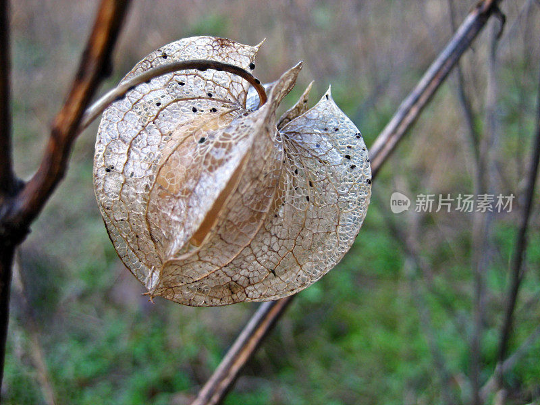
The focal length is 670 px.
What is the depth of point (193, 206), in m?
0.074
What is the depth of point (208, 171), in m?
0.074
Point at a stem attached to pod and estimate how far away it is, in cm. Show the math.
Pixel: (161, 71)
Endpoints: (84, 112), (252, 74)
Apparent size = √((252 − 84)² + (112 − 74)²) = 172 px
True size ≈ 1.6 cm
Depth = focal length × true size / apparent size = 670 × 1.6 / 172 = 6.2 cm
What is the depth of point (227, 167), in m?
0.072
